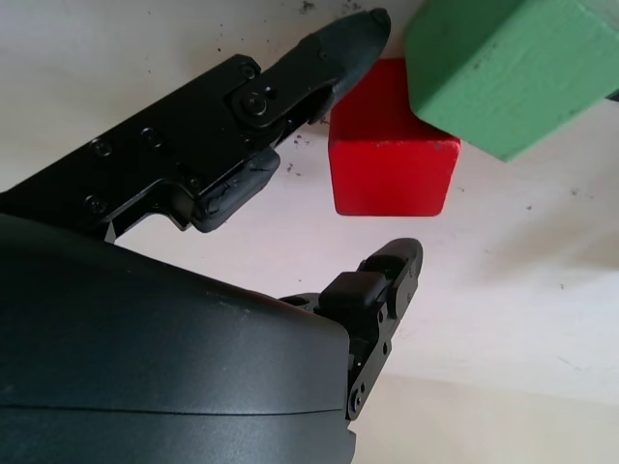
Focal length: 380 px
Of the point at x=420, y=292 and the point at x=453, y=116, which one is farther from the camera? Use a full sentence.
Given the point at x=453, y=116 and the point at x=420, y=292, the farther one from the lens is the point at x=420, y=292.
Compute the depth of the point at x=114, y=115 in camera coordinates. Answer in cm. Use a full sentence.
The z-distance from the camera to the point at x=114, y=115 is 20.5 centimeters.
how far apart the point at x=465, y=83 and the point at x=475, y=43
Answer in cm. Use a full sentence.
The point at x=465, y=83 and the point at x=475, y=43 sit about 1.1 centimeters from each other.
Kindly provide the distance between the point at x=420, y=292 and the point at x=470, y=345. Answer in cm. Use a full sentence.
The point at x=470, y=345 lies at a distance from the point at x=420, y=292 of about 17.8 centimeters.
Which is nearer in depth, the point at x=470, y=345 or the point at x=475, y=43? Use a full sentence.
Checking the point at x=470, y=345 against the point at x=475, y=43, the one with less depth is the point at x=475, y=43.
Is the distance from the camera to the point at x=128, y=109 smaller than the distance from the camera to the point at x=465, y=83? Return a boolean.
false
